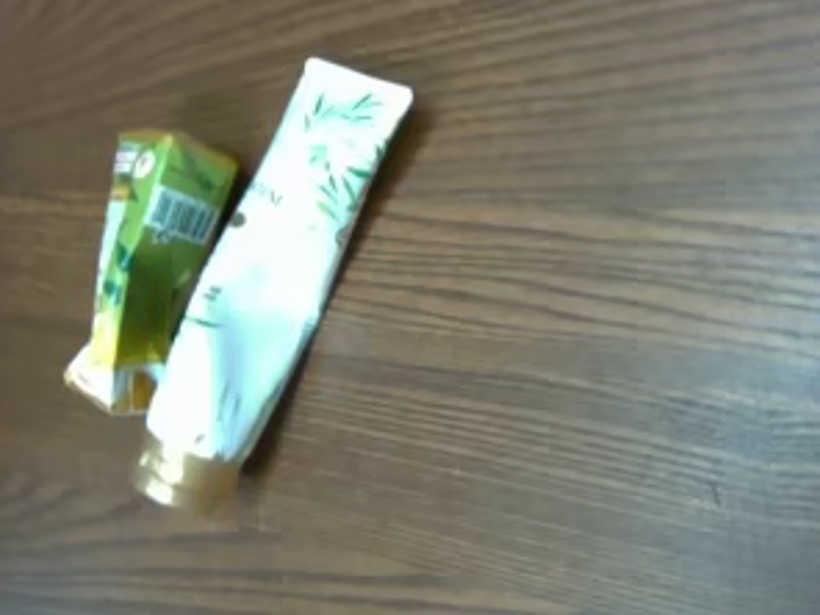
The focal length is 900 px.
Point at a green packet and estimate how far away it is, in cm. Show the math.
Location: (173, 173)
Endpoints: (102, 406), (184, 135)
Size in pixels = √((184 − 102)² + (406 − 135)²) = 283 px
Real size ≈ 13.1 cm
Depth = focal length × real size ÷ size in pixels = 900 × 13.1 ÷ 283 = 41.7 cm
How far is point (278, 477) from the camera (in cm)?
43.9
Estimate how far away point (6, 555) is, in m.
0.528
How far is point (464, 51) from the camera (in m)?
0.400
